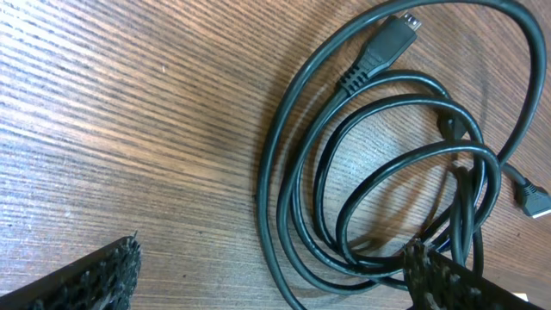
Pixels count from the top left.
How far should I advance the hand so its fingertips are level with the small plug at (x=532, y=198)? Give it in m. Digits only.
0.119
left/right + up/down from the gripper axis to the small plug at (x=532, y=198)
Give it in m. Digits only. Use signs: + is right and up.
(0.211, -0.059)
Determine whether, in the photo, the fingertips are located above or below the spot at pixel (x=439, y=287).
above
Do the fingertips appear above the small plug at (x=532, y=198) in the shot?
no
